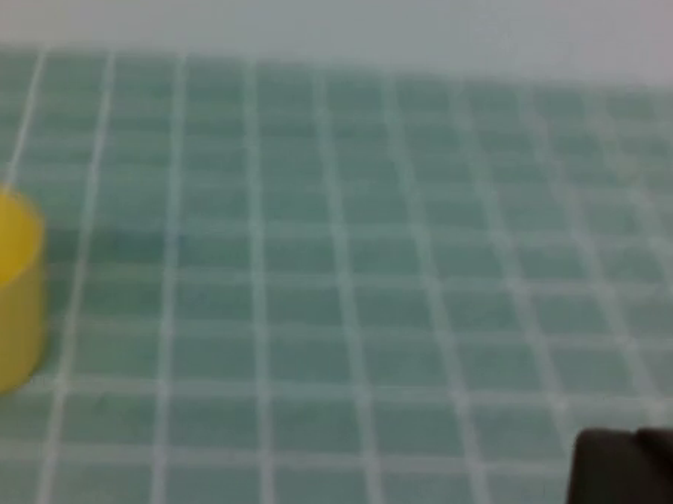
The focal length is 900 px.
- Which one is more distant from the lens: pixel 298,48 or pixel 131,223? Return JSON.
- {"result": "pixel 298,48"}
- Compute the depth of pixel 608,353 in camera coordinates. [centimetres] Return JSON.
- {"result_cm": 49.5}
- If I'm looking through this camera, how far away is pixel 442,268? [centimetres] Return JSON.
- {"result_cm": 52.4}
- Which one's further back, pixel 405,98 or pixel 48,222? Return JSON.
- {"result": "pixel 405,98"}
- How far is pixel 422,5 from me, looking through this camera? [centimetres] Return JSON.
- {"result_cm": 63.2}
